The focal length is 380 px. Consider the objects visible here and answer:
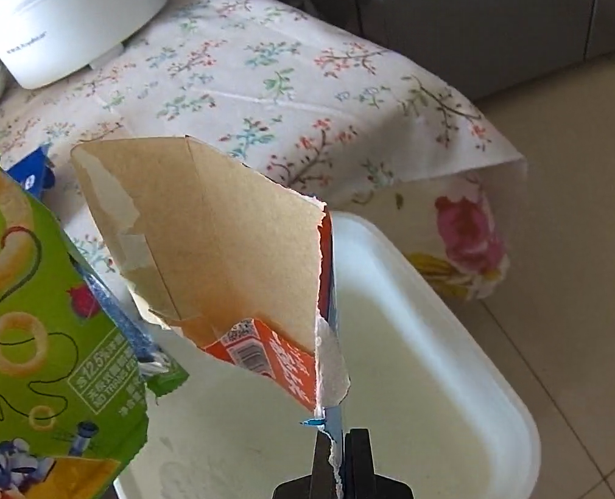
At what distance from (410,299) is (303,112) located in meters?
0.15

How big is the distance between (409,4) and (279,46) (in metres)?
0.24

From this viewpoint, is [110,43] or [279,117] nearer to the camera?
[279,117]

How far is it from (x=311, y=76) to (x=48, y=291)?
23.7cm

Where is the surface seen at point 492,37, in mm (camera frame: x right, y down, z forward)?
(267, -332, 557)

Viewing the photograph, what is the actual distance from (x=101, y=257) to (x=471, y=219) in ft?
0.93

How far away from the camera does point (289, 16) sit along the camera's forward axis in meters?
0.38

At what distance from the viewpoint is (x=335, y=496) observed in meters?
0.08

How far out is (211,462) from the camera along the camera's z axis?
28.1 cm

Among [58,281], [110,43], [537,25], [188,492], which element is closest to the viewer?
[58,281]

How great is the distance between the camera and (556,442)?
390 mm

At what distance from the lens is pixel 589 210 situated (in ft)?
1.76

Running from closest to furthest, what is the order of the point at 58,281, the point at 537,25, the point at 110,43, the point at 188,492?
1. the point at 58,281
2. the point at 188,492
3. the point at 110,43
4. the point at 537,25

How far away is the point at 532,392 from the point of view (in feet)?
1.40

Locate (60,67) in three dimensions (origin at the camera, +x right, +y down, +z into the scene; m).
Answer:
(-0.297, -0.230, 0.431)

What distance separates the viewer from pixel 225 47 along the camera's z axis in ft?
1.24

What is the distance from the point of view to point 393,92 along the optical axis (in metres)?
0.28

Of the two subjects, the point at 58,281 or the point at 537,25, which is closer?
the point at 58,281

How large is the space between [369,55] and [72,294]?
0.27m

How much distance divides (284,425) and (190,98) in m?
0.27

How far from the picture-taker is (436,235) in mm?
345

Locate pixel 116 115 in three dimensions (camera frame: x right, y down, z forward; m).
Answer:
(-0.176, -0.128, 0.363)

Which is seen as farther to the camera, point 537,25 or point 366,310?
point 537,25
